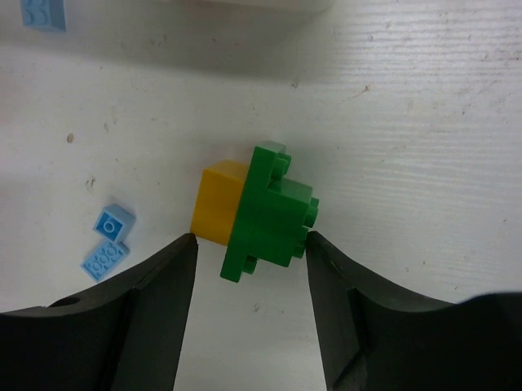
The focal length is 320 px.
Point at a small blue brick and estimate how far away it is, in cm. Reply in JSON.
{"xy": [115, 221], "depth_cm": 17.9}
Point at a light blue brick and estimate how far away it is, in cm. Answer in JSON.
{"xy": [44, 15], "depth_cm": 15.5}
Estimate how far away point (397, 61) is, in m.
0.143
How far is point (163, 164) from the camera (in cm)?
17.5
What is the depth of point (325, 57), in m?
0.147
